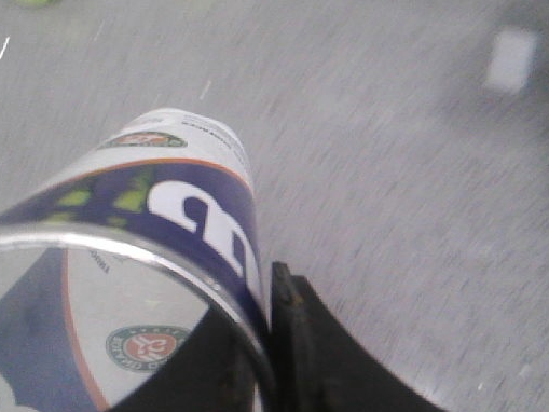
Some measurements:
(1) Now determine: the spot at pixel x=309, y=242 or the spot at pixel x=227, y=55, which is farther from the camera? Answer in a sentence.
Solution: Comparing how far the spot at pixel x=309, y=242 and the spot at pixel x=227, y=55 are from the camera, the farther is the spot at pixel x=227, y=55.
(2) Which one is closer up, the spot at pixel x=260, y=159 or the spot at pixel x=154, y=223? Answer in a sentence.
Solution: In the depth comparison of the spot at pixel x=260, y=159 and the spot at pixel x=154, y=223, the closer one is the spot at pixel x=154, y=223.
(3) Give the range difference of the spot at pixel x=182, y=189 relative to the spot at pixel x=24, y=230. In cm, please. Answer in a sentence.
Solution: Along the depth axis, the spot at pixel x=182, y=189 lies beyond the spot at pixel x=24, y=230 by 3.6 cm.
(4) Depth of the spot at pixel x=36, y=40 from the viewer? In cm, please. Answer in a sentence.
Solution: The spot at pixel x=36, y=40 sits 47.1 cm from the camera.
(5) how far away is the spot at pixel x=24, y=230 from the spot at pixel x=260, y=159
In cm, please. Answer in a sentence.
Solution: The actual distance between the spot at pixel x=260, y=159 and the spot at pixel x=24, y=230 is close to 32.7 cm.
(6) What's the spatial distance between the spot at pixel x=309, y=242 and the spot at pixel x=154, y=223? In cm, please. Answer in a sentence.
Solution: The distance separating the spot at pixel x=309, y=242 and the spot at pixel x=154, y=223 is roughly 28.8 cm.
